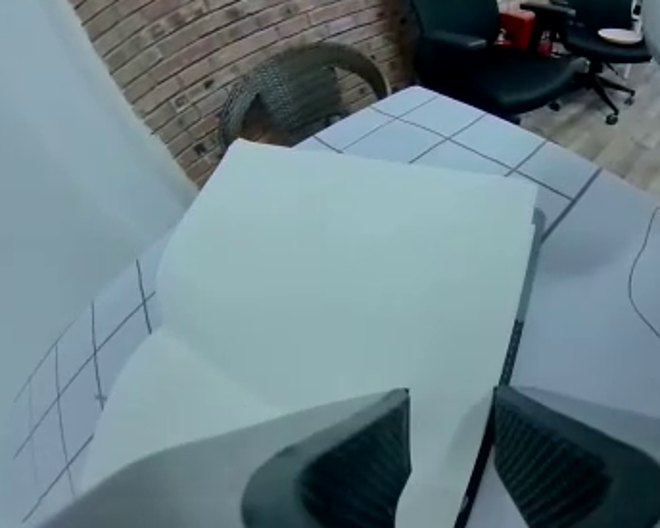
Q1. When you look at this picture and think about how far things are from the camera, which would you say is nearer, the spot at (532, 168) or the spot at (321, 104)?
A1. The spot at (532, 168).

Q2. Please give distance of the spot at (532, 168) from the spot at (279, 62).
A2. About 104.2 cm.

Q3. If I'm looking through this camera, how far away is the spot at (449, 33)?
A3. About 73.1 cm.

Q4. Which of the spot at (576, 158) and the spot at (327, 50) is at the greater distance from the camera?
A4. The spot at (327, 50).

